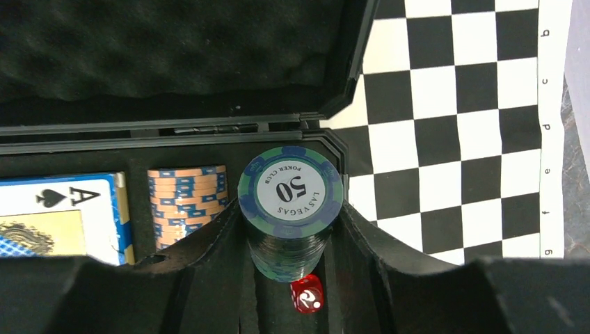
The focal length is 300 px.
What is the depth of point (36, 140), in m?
0.147
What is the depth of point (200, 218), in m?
0.147
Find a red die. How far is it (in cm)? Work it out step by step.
Pixel: (306, 288)
Opposite edges: (292, 300), (322, 289)
Size in pixels = √((322 − 292)² + (300 − 289)²) = 32 px
Real size ≈ 1.9 cm
Distance from the camera = focal length × real size / size in pixels = 300 × 1.9 / 32 = 17.8 cm
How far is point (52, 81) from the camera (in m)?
0.142
